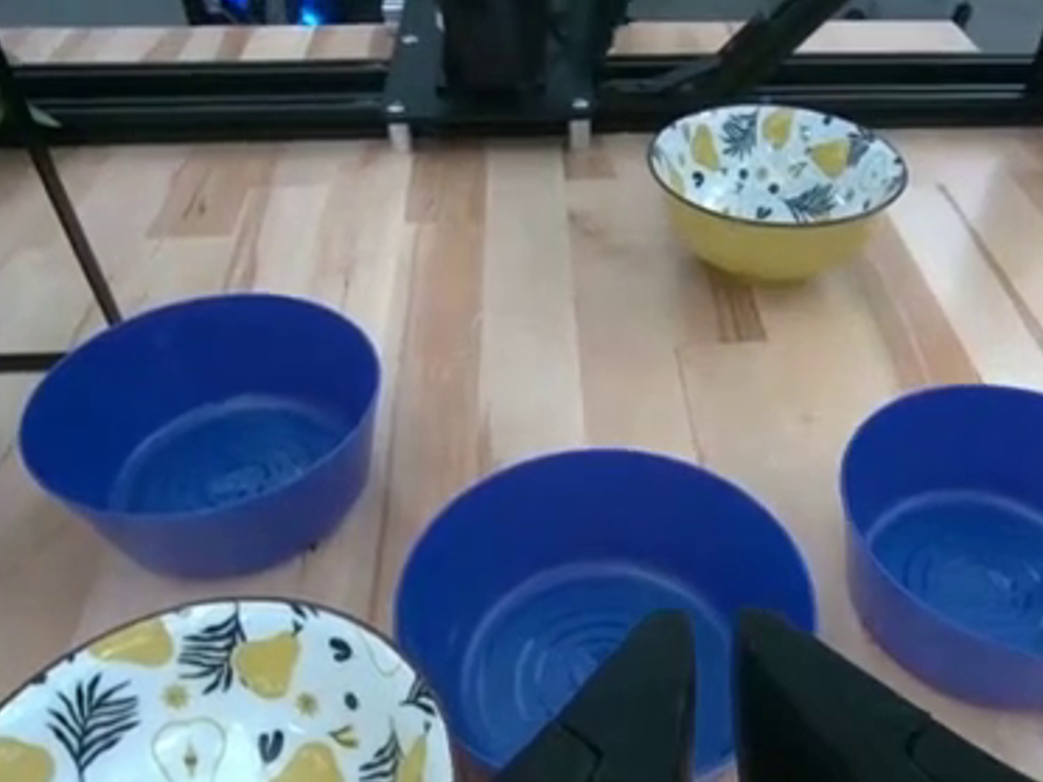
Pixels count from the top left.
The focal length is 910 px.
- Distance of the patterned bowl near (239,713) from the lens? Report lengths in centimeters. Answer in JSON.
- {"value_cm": 26.2}
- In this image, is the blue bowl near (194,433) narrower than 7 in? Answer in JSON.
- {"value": true}
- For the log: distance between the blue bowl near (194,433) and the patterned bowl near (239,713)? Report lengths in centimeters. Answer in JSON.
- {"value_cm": 16.4}
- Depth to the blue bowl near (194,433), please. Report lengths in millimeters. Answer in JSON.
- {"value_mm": 380}
